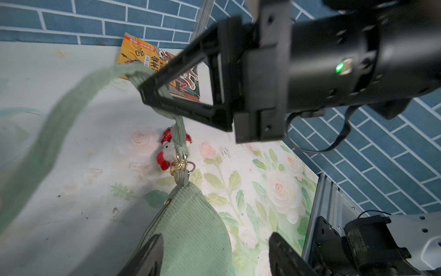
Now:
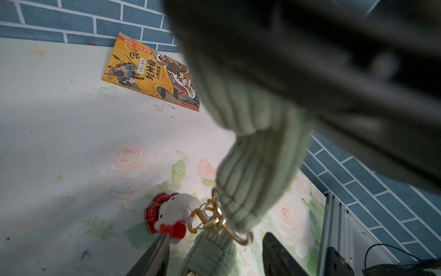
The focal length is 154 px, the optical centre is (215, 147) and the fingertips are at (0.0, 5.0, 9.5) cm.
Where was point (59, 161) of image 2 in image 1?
[88, 142]
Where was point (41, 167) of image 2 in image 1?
[75, 146]
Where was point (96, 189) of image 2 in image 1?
[118, 163]
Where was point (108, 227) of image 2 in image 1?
[130, 191]
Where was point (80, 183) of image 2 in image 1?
[106, 159]
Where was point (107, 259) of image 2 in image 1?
[132, 214]
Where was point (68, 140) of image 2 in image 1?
[92, 126]
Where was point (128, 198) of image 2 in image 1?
[144, 171]
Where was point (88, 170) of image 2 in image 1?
[110, 149]
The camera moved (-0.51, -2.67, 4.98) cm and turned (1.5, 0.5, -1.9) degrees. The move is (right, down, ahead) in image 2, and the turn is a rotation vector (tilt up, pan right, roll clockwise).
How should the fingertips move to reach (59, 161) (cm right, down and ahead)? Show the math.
Match in image 1: (88, 142)
Lens distortion: small
Without the rotation = (88, 142) rotated by (-1.5, -0.5, 1.9) degrees = (86, 142)
Parallax in x = 86 - 59 = 27 px
Pixels from centre = 86 - 215 = -129 px
Depth = (focal length * move right - pixels from centre * move ahead) / parallax = (154 * (-0.51) - (-129) * 4.98) / 27 = (-78.54 - (-642.42)) / 27 = 563.88 / 27 = 20.9 cm
Right of the camera ~ -21.1 cm
Down from the camera ~ 1.7 cm
Offset = (right, down, depth) - fingertips = (-21.1, 1.7, 20.9) - (0.0, 5.0, 9.5) = (-21.1, -3.3, 11.4) cm
Would closing now pinch that exact spot? no
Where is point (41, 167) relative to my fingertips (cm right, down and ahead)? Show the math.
Match in image 1: (75, 146)
Lens distortion: small
Without the rotation = (75, 146) rotated by (-1.5, -0.5, 1.9) degrees = (73, 145)
Parallax in x = 73 - 41 = 32 px
Pixels from centre = 73 - 215 = -142 px
Depth = (focal length * move right - pixels from centre * move ahead) / parallax = (154 * (-0.51) - (-142) * 4.98) / 32 = (-78.54 - (-707.16)) / 32 = 628.62 / 32 = 19.6 cm
Right of the camera ~ -22.1 cm
Down from the camera ~ 2.2 cm
Offset = (right, down, depth) - fingertips = (-22.1, 2.2, 19.6) - (0.0, 5.0, 9.5) = (-22.1, -2.8, 10.1) cm
Would closing now pinch that exact spot? no
